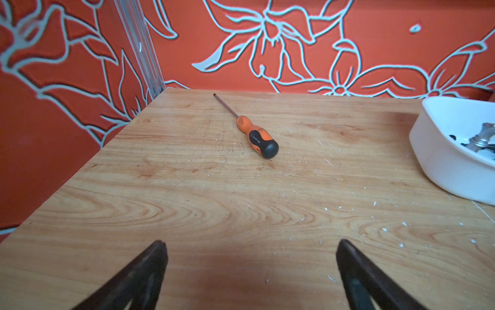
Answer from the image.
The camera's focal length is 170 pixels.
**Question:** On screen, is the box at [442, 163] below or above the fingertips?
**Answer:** above

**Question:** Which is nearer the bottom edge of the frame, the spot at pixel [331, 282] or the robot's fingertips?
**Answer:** the spot at pixel [331, 282]

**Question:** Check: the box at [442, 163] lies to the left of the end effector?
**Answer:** no

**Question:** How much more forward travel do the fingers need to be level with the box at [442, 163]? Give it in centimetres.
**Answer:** about 12.7 centimetres

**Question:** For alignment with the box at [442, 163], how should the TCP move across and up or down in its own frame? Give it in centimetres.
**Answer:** right 24.4 centimetres, down 2.6 centimetres

